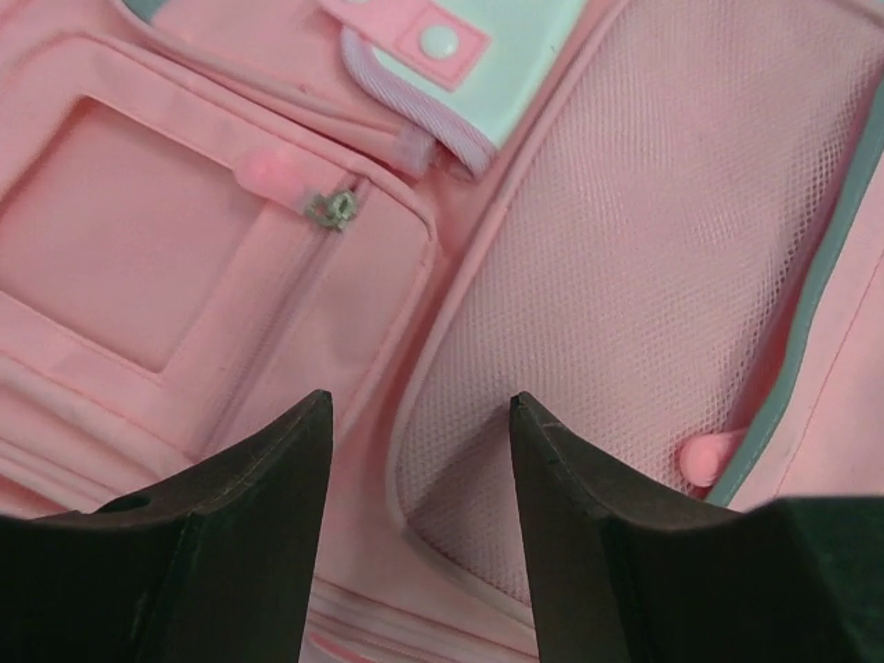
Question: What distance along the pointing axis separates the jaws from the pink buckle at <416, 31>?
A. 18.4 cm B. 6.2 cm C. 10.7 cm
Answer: C. 10.7 cm

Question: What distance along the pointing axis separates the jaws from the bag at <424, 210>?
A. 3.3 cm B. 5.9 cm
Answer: B. 5.9 cm

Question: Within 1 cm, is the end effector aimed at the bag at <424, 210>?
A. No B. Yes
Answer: A. No

